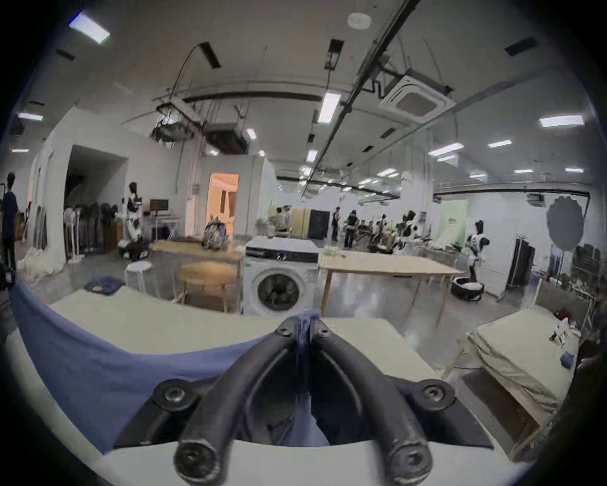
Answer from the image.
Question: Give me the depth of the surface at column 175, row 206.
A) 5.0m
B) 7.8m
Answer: A

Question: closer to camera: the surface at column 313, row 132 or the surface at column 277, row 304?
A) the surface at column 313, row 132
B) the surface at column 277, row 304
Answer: B

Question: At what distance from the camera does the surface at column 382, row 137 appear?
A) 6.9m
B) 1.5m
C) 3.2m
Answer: A

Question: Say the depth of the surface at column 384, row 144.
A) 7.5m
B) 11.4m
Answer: A

